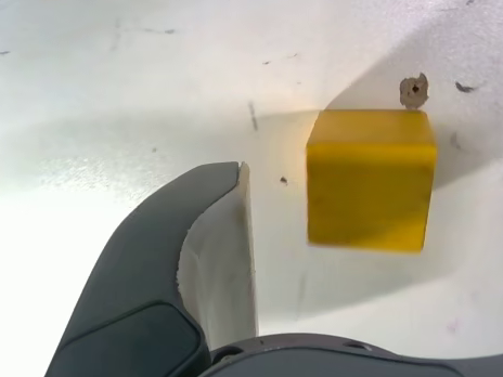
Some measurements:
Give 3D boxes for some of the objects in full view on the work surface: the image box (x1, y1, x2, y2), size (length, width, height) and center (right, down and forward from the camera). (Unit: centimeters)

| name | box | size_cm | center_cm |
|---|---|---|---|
| yellow cube | [307, 110, 437, 252] | [3.9, 3.9, 4.2] | [4.3, -0.6, 16.0] |

